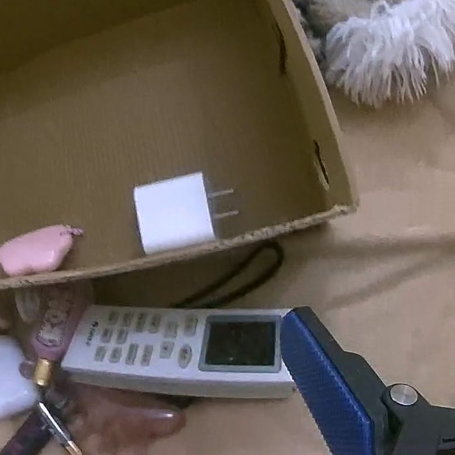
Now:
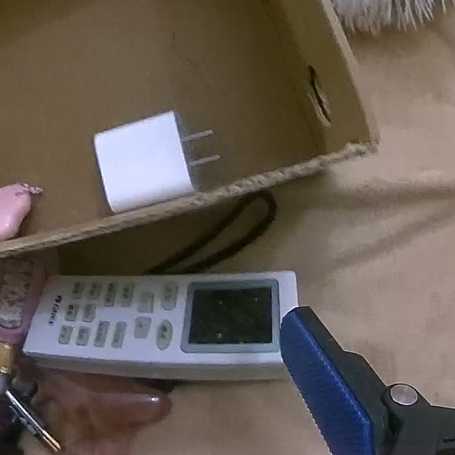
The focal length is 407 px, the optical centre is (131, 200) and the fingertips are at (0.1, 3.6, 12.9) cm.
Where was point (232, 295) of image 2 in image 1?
[243, 327]
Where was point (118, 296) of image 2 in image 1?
[147, 324]
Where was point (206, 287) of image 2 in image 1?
[221, 319]
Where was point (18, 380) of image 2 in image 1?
[52, 392]
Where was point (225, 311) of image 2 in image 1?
[236, 339]
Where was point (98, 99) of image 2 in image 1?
[137, 156]
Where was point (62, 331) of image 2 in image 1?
[98, 350]
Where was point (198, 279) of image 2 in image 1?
[215, 313]
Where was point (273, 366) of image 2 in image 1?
[277, 386]
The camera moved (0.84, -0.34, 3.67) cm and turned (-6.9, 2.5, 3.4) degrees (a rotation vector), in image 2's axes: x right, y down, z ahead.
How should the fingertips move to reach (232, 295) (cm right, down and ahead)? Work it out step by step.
In image 1: (243, 327)
Lens distortion: too large to triangulate
Estimated depth ≈ 16.6 cm
Right of the camera ≈ 4.3 cm
Down from the camera ≈ 4.1 cm
From the fingertips = (right, down, depth) - fingertips = (4.3, 4.1, 16.6) - (0.1, 3.6, 12.9) = (4.2, 0.5, 3.7) cm
Is that point where the fingertips would close? no
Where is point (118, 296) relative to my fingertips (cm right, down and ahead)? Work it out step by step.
In image 1: (147, 324)
Lens distortion: too large to triangulate
Estimated depth ≈ 18.0 cm
Right of the camera = (x - centre x) × depth / focal length = (118 - 131) × 18.0 / 407 = -0.6 cm
Down from the camera = (y - centre y) × depth / focal length = (296 - 200) × 18.0 / 407 = 4.2 cm
From the fingertips = (right, down, depth) - fingertips = (-0.6, 4.2, 18.0) - (0.1, 3.6, 12.9) = (-0.7, 0.6, 5.1) cm
Is that point where the fingertips would close? no
